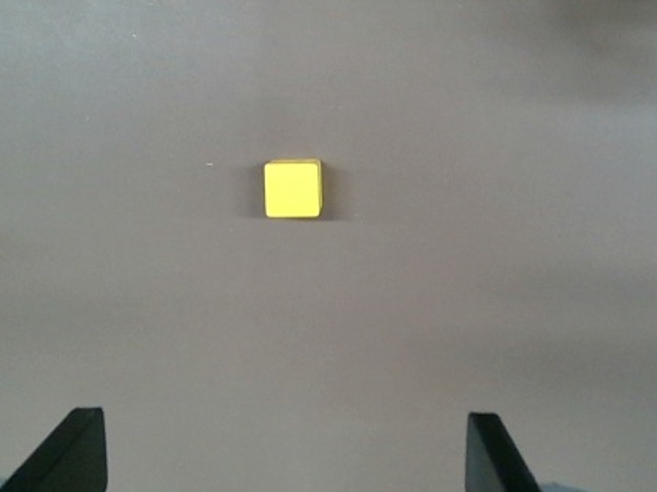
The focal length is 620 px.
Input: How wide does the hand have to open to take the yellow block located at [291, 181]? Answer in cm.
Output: Around 5.1 centimeters across.
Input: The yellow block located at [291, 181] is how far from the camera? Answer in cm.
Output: I'd say 56.5 centimeters.
